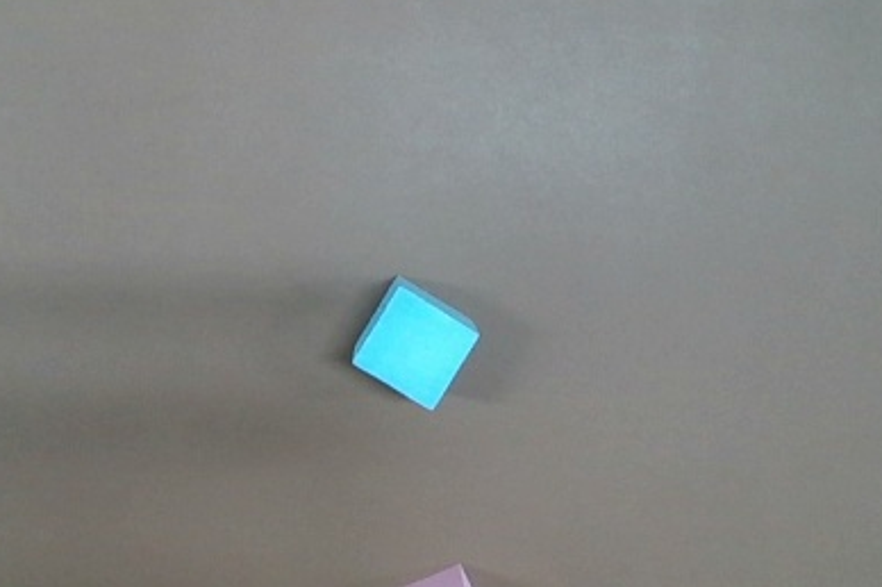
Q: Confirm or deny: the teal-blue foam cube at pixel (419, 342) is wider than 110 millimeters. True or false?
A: false
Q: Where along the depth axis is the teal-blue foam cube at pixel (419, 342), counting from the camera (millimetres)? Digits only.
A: 557
